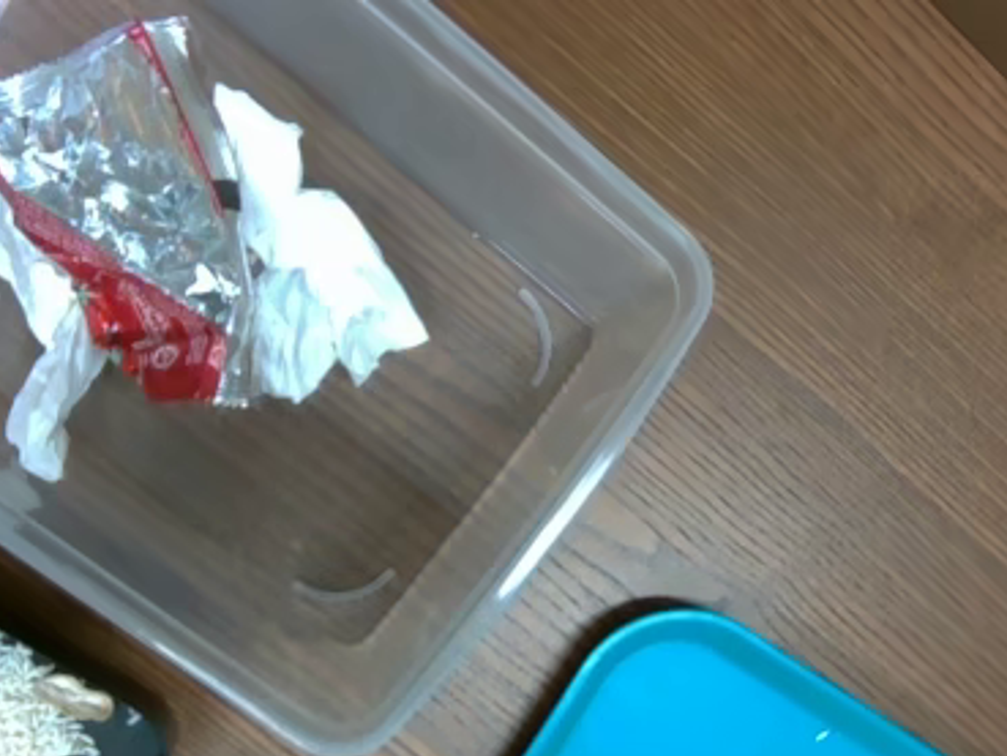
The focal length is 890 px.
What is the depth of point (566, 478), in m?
0.262
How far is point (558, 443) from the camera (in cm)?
34.9
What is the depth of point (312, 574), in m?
0.340
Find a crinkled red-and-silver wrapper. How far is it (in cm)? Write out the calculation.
Pixel: (91, 135)
Opposite edges: (53, 64), (167, 399)
Size in the image = √((167 − 53)² + (399 − 64)²) = 354 px
Actual size ≈ 10.6 cm
Distance from the camera = focal length × actual size ÷ size in the image = 890 × 10.6 ÷ 354 = 26.6 cm
